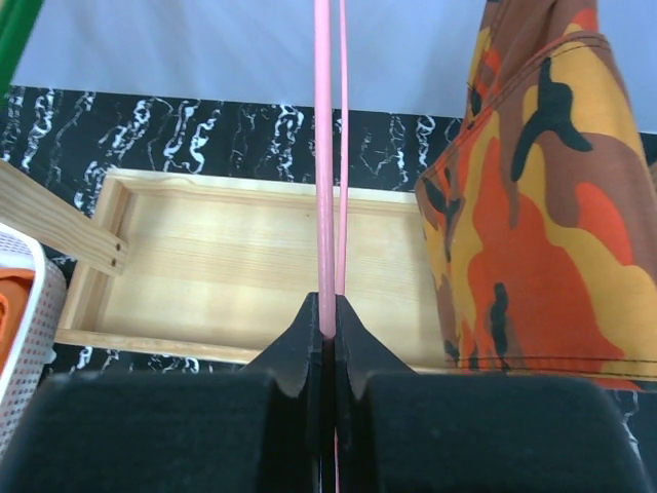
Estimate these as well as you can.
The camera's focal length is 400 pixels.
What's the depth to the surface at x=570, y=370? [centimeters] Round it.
Approximately 20 cm.
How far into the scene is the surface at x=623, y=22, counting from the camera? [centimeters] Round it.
Roughly 44 cm from the viewpoint.
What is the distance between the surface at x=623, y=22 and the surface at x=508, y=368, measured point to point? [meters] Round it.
About 0.42 m apart.
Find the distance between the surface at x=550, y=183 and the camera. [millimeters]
I'd estimate 221 mm.
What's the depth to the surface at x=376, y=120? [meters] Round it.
The surface at x=376, y=120 sits about 0.63 m away.
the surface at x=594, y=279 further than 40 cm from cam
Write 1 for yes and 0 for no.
0
